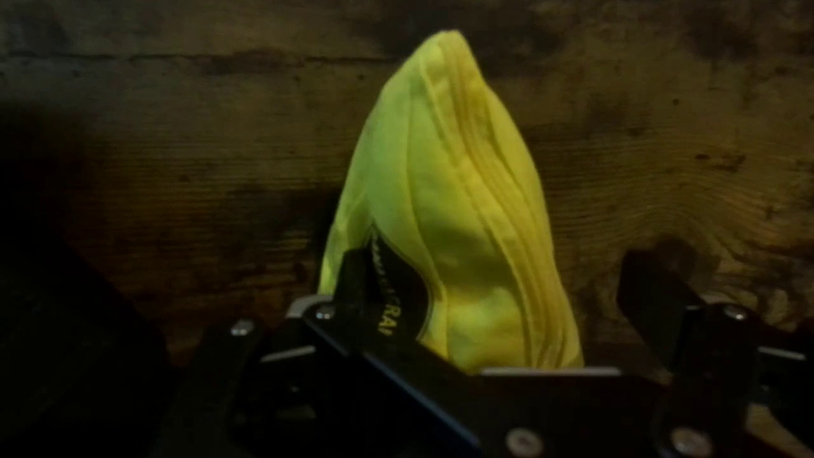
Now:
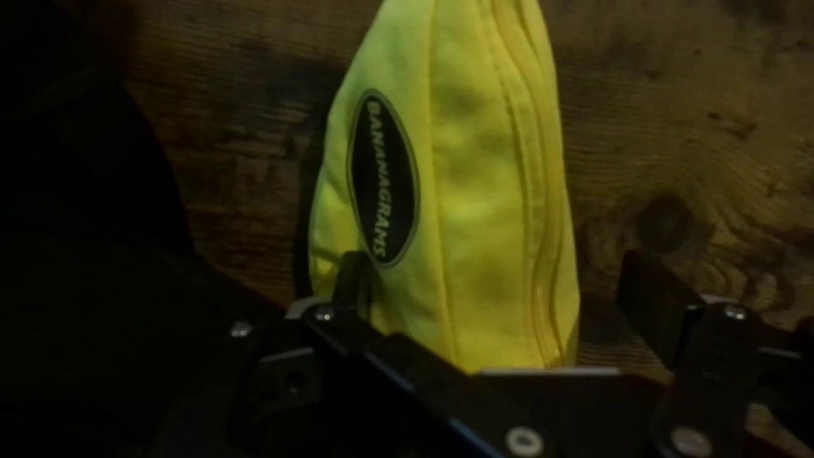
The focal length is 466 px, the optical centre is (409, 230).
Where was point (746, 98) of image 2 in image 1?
[731, 134]
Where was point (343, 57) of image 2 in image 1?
[333, 181]
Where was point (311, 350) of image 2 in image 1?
on the gripper
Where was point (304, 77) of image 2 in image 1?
[300, 207]
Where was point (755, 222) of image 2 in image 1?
[758, 245]
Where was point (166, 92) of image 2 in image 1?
[176, 248]
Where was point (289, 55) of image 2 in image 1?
[282, 191]
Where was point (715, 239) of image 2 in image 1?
[720, 269]
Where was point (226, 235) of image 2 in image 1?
hidden
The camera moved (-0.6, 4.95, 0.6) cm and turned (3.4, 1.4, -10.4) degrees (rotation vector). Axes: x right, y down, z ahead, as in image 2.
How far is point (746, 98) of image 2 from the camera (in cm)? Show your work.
Match in image 1: (731, 134)
Lens distortion: small
Corrected for the turn = (731, 134) rotated by (-3.4, -1.4, 10.4) degrees = (722, 221)
Shift in y = 221 − 98 = 123 px
Pixels from centre = 221 − 230 = -9 px
Depth = (focal length × move down − pixels from centre × move ahead) / shift = (466 × 4.95 − (-9) × 0.6) / 123 = (2306.7 − (-5.4)) / 123 = 2312.1 / 123 = 18.8 cm
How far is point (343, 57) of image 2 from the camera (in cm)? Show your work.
Match in image 1: (333, 181)
Lens distortion: small
Corrected for the turn = (333, 181) rotated by (-3.4, -1.4, 10.4) degrees = (329, 195)
Shift in y = 195 − 57 = 138 px
Pixels from centre = 195 − 230 = -35 px
Depth = (focal length × move down − pixels from centre × move ahead) / shift = (466 × 4.95 − (-35) × 0.6) / 138 = (2306.7 − (-21)) / 138 = 2327.7 / 138 = 16.9 cm
